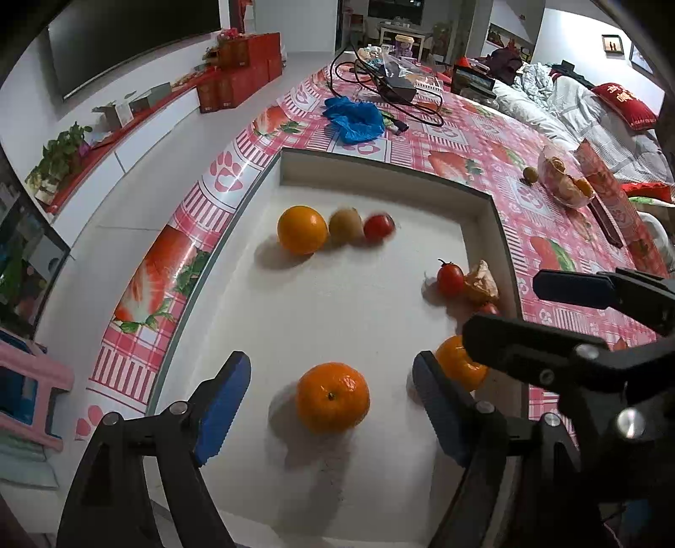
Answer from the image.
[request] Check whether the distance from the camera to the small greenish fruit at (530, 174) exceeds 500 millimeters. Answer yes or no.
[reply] No.
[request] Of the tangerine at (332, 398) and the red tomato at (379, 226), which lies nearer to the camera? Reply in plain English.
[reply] The tangerine is closest.
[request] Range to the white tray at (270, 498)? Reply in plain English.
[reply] The depth is 108 millimeters.
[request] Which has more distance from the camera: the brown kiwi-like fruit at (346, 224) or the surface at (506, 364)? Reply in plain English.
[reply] The brown kiwi-like fruit at (346, 224) is further away.
